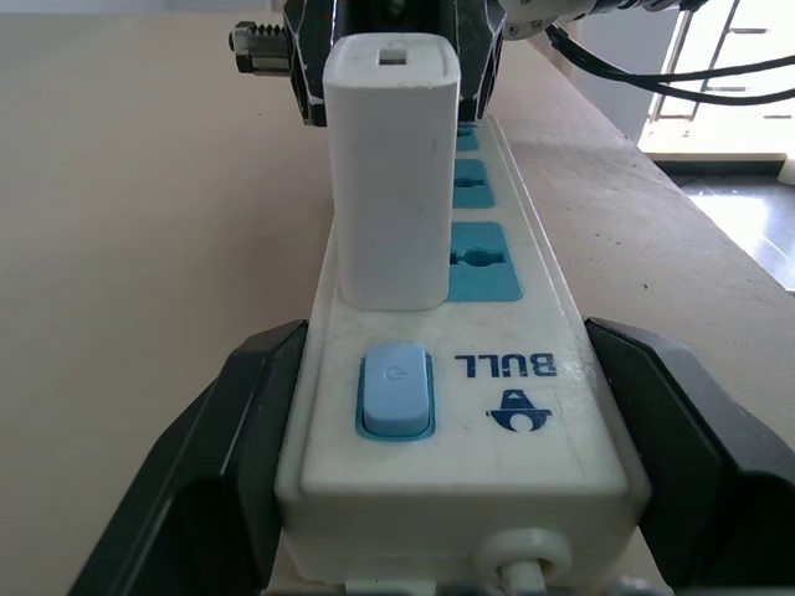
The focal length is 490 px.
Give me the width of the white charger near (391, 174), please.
21 millimeters
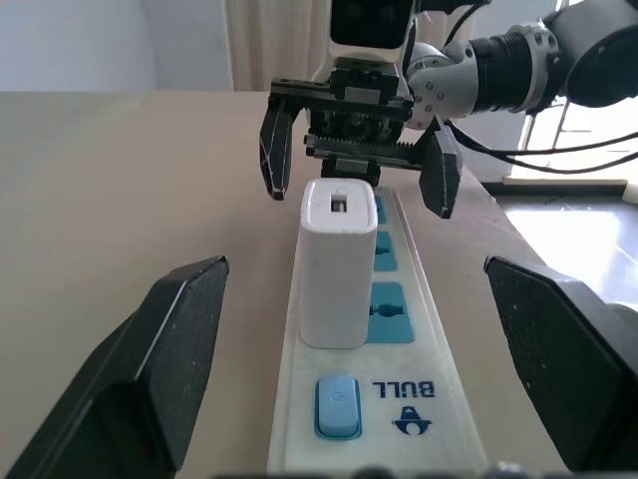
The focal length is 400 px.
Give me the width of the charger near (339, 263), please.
23 millimeters
